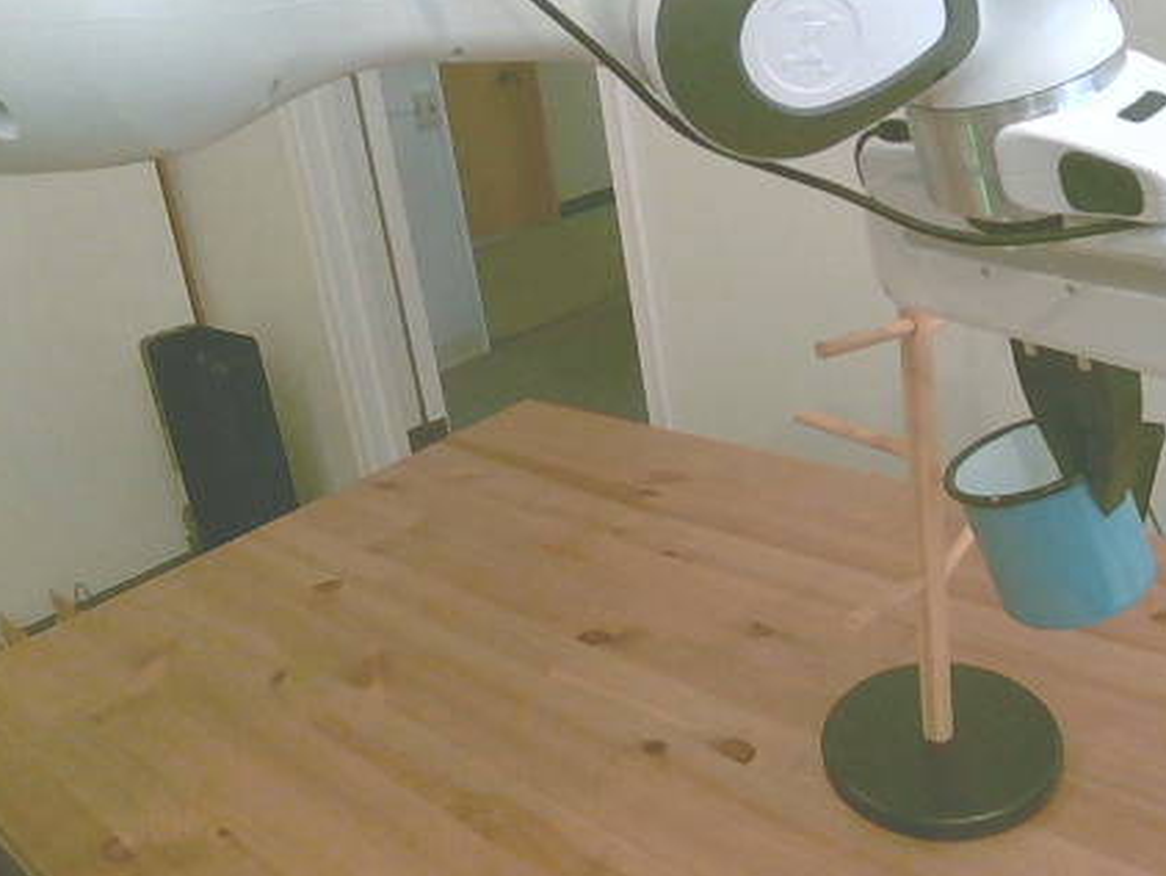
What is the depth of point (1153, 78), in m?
0.400
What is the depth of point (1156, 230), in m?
0.377
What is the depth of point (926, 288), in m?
0.511
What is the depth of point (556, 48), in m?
0.462
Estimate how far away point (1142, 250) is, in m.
0.400
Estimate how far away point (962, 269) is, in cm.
48.3
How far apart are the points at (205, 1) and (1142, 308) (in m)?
0.342
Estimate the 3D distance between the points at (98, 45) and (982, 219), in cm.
31.7
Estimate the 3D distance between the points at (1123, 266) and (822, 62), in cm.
15.0
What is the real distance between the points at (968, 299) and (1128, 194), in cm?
12.9
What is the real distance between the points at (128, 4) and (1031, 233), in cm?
32.1
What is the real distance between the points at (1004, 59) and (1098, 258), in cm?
9.1
